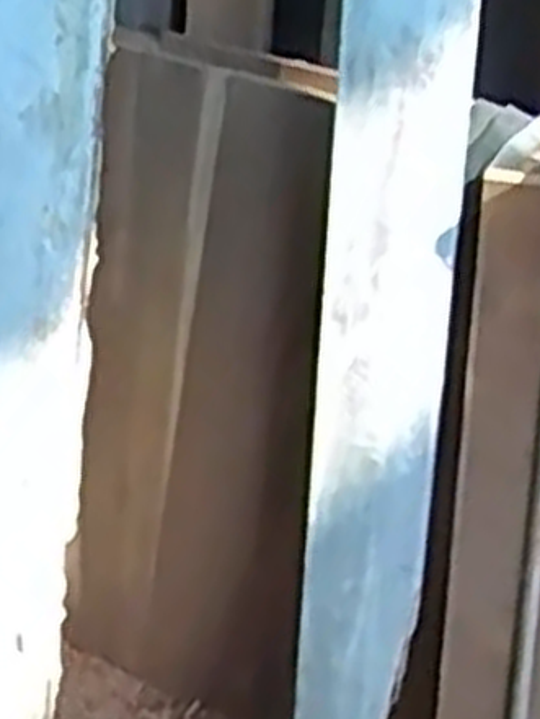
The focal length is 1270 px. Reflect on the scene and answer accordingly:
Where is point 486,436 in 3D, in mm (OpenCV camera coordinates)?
(178, 62, 1072)

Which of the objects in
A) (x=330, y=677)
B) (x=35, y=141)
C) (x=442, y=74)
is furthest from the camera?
(x=330, y=677)

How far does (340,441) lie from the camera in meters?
1.08

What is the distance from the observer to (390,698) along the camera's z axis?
1189mm

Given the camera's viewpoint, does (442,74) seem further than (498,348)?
No

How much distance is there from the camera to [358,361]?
3.411ft

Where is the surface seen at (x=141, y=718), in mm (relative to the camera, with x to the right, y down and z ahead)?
(-134, 368, 1346)

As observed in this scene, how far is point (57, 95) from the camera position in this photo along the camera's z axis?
3.350 feet

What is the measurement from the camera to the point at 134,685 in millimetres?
1372

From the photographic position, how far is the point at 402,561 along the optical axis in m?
1.13

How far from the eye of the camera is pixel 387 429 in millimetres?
1057

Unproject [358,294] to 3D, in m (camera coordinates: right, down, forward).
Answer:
(0.069, -0.052, 1.012)

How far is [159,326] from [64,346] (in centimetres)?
8.7

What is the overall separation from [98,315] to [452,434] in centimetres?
32.1

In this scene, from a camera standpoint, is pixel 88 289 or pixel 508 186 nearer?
pixel 508 186

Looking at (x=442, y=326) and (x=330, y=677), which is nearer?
(x=442, y=326)

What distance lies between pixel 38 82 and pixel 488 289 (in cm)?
40.1

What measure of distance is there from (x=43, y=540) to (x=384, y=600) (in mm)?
320

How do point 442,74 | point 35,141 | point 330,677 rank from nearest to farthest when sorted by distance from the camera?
point 442,74, point 35,141, point 330,677

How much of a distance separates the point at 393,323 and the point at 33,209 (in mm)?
318

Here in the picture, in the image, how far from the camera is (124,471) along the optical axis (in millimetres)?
1219

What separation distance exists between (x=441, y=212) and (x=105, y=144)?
303 millimetres

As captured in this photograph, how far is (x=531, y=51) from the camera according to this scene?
40.55 inches
